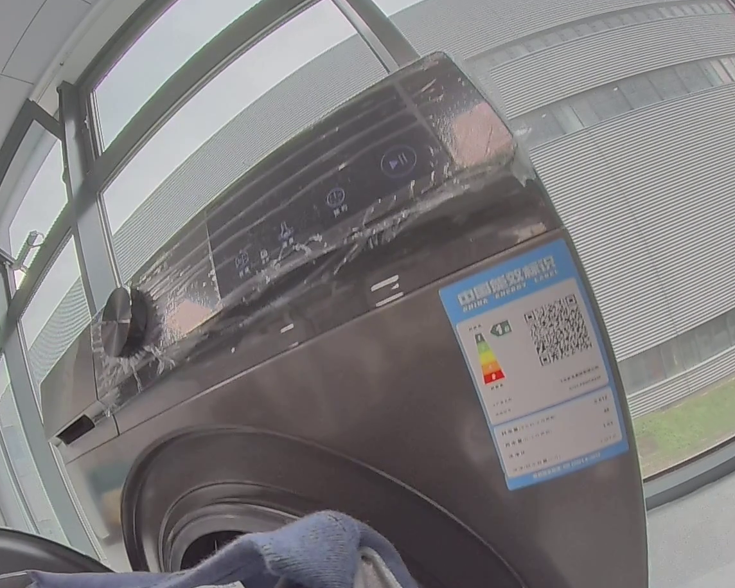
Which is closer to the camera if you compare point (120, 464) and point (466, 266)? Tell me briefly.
Point (466, 266) sits closer.
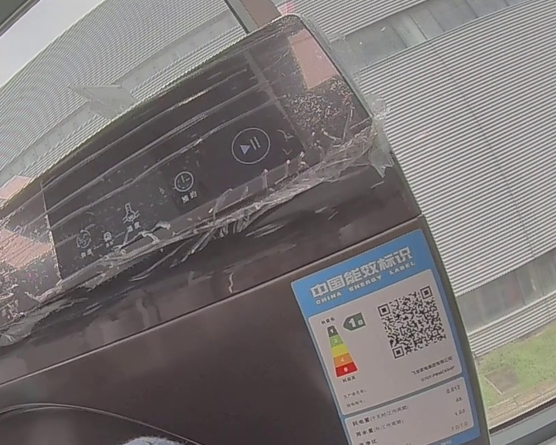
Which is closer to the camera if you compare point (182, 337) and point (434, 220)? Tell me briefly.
Point (182, 337) sits closer.
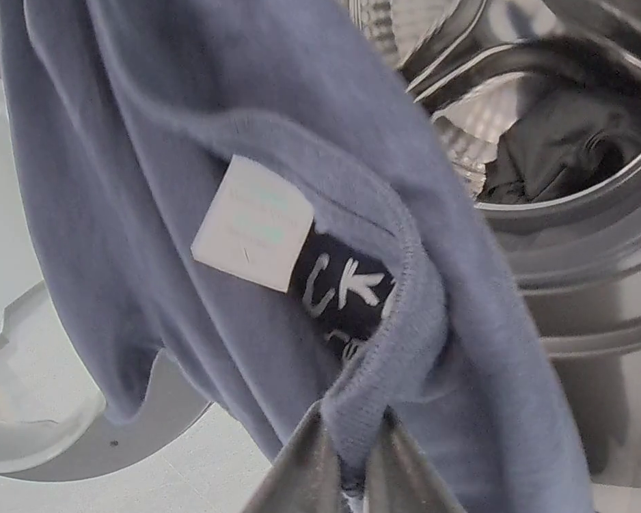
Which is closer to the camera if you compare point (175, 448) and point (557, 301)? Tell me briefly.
Point (557, 301) sits closer.
